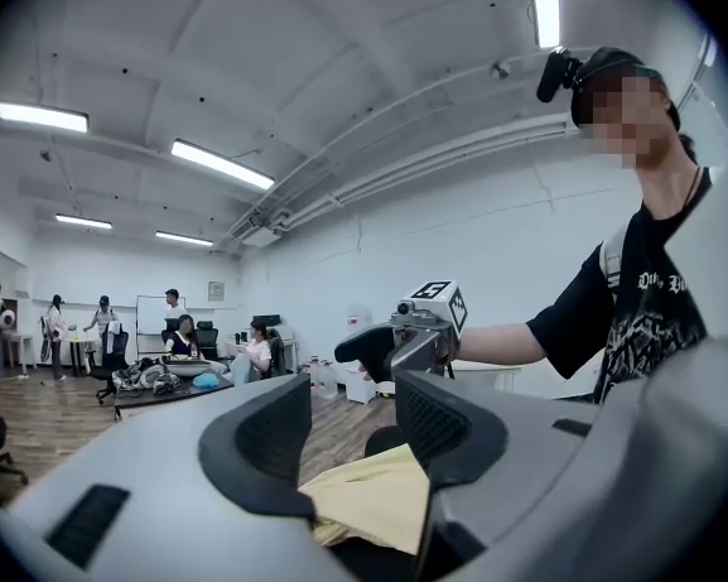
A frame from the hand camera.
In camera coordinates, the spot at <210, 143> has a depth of 1.72 metres.
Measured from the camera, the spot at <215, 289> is 4.27 metres away.
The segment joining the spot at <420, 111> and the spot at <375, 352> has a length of 2.96 metres.
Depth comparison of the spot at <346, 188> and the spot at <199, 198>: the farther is the spot at <199, 198>.
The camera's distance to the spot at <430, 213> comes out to 2.22 metres.
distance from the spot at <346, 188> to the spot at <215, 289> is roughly 4.49 metres
